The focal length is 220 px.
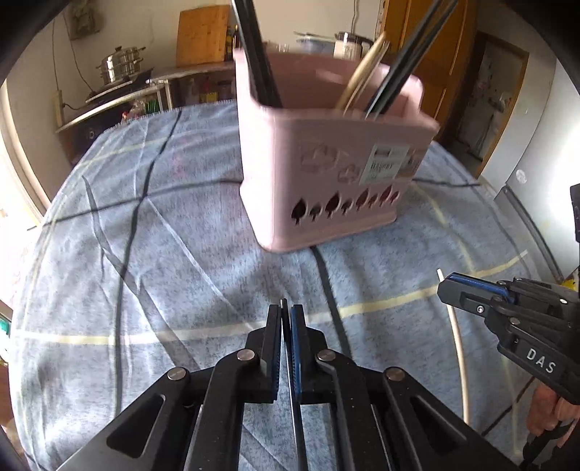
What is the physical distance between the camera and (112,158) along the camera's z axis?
25.4 centimetres

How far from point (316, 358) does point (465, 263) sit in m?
0.211

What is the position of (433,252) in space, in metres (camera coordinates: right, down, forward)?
(0.145, -0.001, 0.188)

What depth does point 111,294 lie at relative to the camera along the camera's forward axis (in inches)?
5.43

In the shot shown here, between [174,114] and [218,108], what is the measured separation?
0.309 feet

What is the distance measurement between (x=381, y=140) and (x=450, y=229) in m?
0.164

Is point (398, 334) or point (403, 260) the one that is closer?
point (398, 334)

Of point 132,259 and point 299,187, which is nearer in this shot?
point 299,187

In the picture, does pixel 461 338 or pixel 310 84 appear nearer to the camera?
pixel 310 84

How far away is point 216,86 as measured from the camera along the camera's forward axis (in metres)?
1.031

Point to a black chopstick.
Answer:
[290, 347]

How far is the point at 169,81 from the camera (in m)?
0.709

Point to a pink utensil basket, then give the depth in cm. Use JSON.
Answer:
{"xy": [326, 174], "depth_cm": 13.4}

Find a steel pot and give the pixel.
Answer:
[120, 69]

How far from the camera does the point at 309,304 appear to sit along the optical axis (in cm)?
15.3

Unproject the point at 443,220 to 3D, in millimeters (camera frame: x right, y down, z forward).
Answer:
(188, -40, 218)

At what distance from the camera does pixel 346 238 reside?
189mm

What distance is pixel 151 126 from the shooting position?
316 mm

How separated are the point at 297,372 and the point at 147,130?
44.2 cm

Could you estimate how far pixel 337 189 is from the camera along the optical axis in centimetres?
15.0
